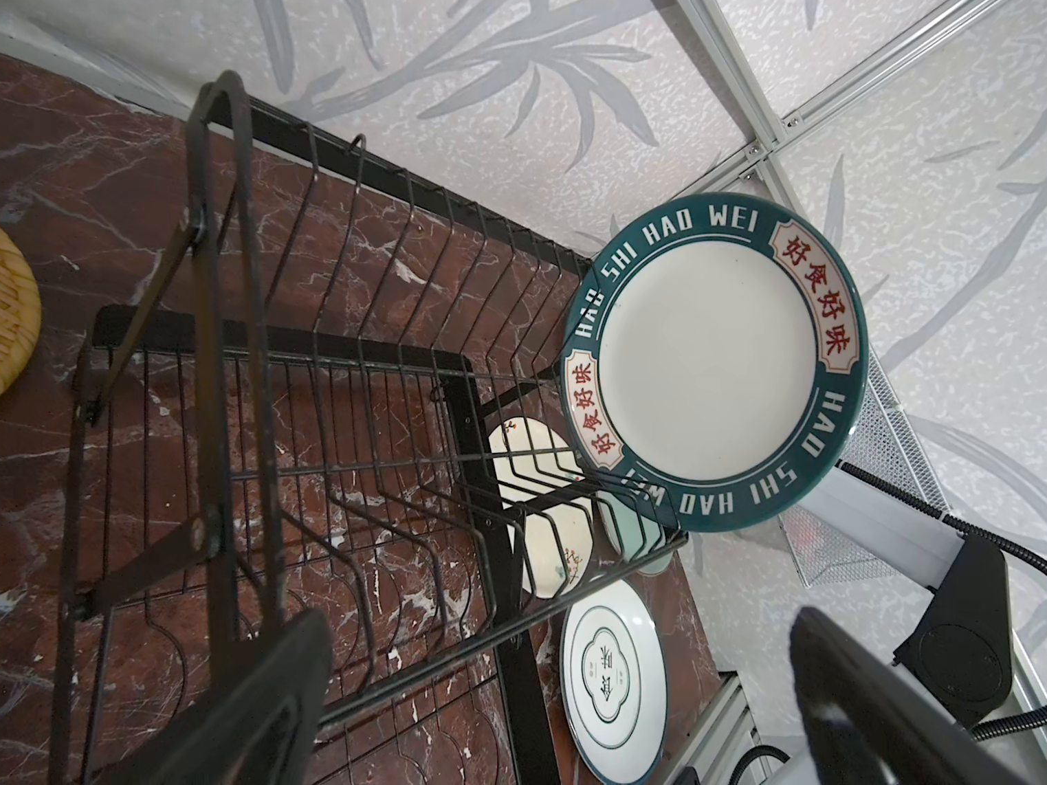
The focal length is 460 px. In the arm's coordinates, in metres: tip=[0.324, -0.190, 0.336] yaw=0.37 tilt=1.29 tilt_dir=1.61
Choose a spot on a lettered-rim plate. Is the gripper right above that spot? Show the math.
Lettered-rim plate: pixel (734, 502)
Spot straight below the gripper: (140, 718)
Offset right in the image ≈ 0.190 m
Offset up in the image ≈ 0.096 m
Image right, in the arm's axes = (cos(yaw), sin(yaw)) = (cos(0.37), sin(0.37)) = (0.932, 0.362)
Image up, in the arm's axes = (-sin(yaw), cos(yaw)) = (-0.362, 0.932)
Move = offset right * image right + offset up * image up = 0.190 * (0.932, 0.362) + 0.096 * (-0.362, 0.932) = (0.142, 0.158) m
Goal = tip + move = (0.324, -0.190) + (0.142, 0.158) = (0.466, -0.032) m
Length of the move = sqrt(0.142^2 + 0.158^2) = 0.212 m
Lined up (within 0.02 m)? 0.212 >= 0.02, so no
